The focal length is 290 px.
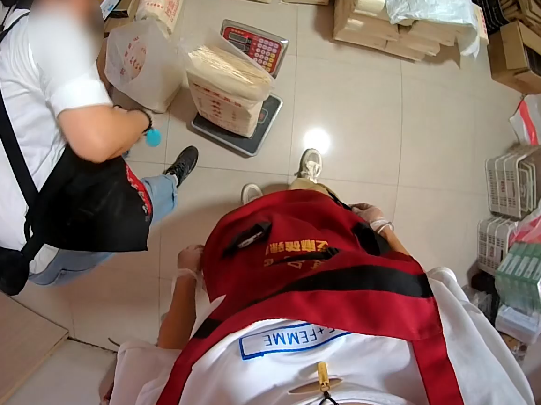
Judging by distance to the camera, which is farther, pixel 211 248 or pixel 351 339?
pixel 211 248

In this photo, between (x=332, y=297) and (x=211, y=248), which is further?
(x=211, y=248)

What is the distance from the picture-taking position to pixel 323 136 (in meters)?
1.35

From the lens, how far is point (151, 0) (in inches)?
39.28

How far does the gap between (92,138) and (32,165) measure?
170 mm

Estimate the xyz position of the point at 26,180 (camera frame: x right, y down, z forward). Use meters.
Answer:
(-0.426, -0.030, 0.373)

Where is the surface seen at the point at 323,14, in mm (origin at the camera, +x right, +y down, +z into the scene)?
(322, -989, 1290)

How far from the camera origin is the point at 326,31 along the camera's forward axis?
130.4 cm

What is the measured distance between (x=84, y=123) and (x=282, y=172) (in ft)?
3.45

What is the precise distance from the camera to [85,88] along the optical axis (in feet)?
1.21

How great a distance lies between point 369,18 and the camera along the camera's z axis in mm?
1025

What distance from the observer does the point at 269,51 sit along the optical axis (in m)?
0.90

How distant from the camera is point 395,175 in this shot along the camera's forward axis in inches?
56.34

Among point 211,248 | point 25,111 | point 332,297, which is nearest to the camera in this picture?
point 332,297

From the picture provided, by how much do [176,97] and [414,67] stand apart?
1342mm

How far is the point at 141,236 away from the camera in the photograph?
763 millimetres

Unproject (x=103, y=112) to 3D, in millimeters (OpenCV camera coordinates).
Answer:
(-264, -142, 388)

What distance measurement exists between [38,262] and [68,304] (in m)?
1.35

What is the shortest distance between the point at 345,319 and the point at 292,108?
4.102ft

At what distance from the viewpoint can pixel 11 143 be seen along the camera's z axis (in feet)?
1.11

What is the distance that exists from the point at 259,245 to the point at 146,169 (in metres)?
1.01

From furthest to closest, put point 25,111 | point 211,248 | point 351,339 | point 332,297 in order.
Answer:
1. point 211,248
2. point 25,111
3. point 332,297
4. point 351,339
